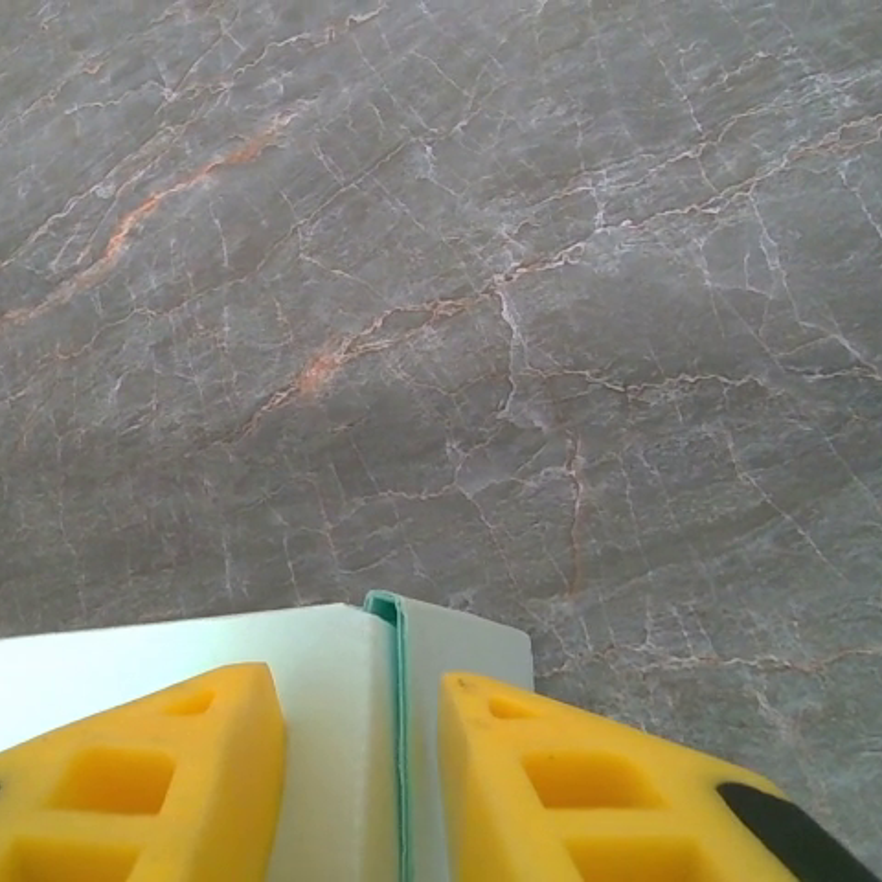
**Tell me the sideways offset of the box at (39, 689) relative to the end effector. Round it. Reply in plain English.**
The side offset from the fingertips to the box at (39, 689) works out to 0.05 meters to the left.

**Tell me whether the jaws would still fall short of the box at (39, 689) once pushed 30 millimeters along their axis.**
nope

